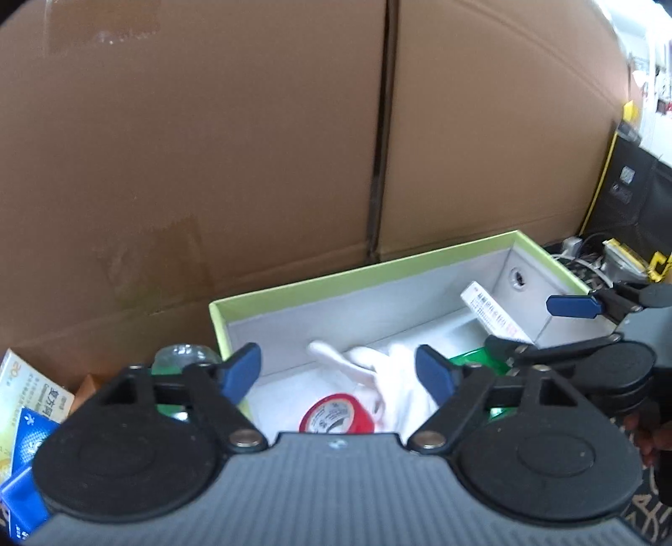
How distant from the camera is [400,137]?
0.657 ft

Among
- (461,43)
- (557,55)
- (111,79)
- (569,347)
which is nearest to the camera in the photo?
(111,79)

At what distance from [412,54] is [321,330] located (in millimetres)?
201

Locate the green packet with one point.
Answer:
[471,357]

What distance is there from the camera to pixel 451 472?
0.049m

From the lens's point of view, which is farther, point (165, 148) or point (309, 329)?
point (309, 329)

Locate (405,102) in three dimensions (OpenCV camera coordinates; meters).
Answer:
(0.047, -0.115, 0.185)

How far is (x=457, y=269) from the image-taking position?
25.0 cm

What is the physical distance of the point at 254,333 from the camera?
0.191 m

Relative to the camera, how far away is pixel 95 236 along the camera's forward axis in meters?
0.137

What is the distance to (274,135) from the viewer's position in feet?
0.537

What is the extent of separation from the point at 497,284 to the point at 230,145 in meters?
0.283

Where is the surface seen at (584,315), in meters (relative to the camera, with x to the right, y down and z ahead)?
(0.199, 0.034, 0.190)

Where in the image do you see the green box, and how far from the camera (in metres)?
(366, 275), 0.207 metres

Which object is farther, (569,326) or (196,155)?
(569,326)

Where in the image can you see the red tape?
[336,414]

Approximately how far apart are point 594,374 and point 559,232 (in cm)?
42.3

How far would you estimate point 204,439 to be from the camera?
0.185 ft

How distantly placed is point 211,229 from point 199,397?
0.121 m

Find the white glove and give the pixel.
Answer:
(378, 366)

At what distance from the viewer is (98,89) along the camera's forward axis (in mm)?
98
